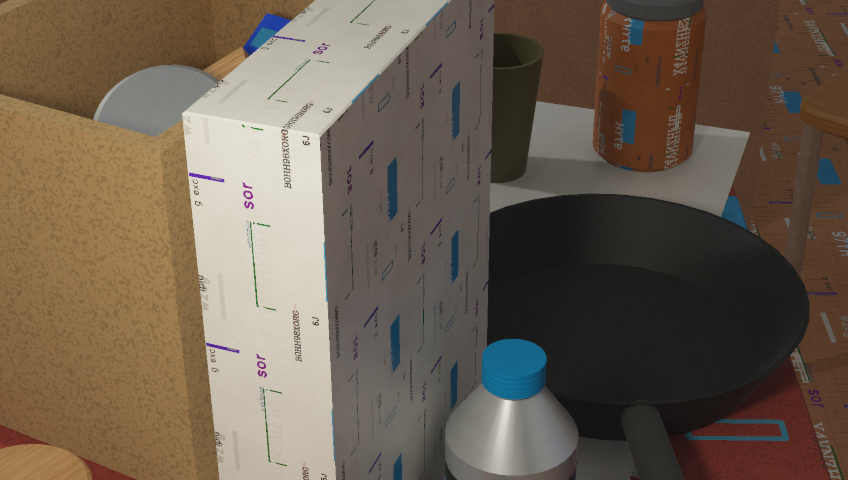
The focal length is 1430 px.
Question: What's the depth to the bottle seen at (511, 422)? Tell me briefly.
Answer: The depth of the bottle seen at (511, 422) is 66.2 centimetres.

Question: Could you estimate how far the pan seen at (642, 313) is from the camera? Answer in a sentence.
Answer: The pan seen at (642, 313) is at a depth of 94.5 centimetres.

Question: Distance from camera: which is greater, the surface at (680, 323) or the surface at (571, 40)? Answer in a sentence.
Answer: When the surface at (680, 323) and the surface at (571, 40) are compared by camera distance, the farther is the surface at (571, 40).

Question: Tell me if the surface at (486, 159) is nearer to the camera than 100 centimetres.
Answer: yes

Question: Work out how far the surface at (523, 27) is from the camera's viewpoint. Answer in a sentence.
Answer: From the lens, the surface at (523, 27) is about 237.9 centimetres away.

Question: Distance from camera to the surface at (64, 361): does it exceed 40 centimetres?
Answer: yes

